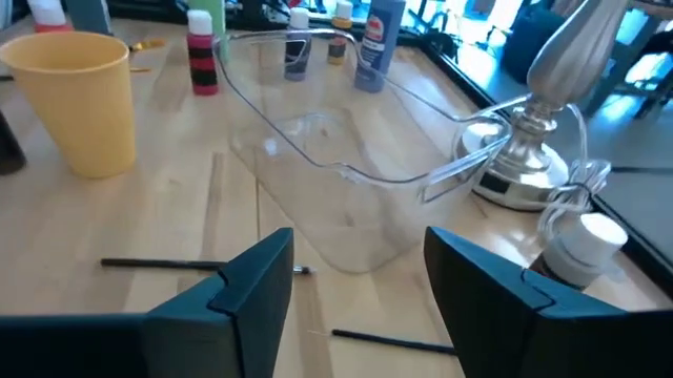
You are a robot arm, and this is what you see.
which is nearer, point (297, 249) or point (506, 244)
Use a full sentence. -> Of point (297, 249) and point (506, 244), the shallower in depth is point (297, 249).
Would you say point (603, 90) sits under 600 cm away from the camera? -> Yes
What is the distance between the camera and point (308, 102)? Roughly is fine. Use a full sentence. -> From the viewpoint of this photo, point (308, 102) is 47 cm away.
